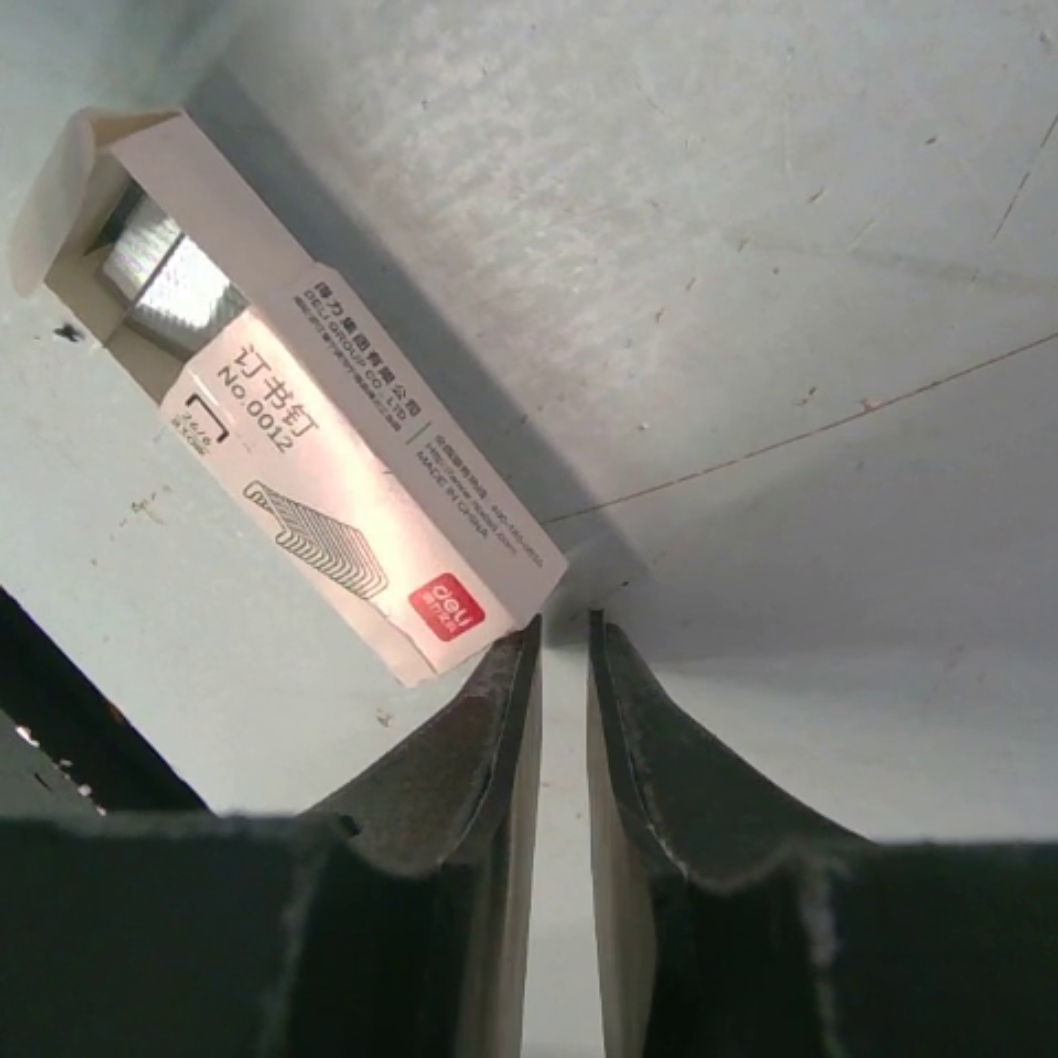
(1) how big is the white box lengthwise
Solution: 82 mm.
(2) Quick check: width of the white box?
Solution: 30 mm.
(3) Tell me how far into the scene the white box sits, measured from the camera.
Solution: 120 mm.
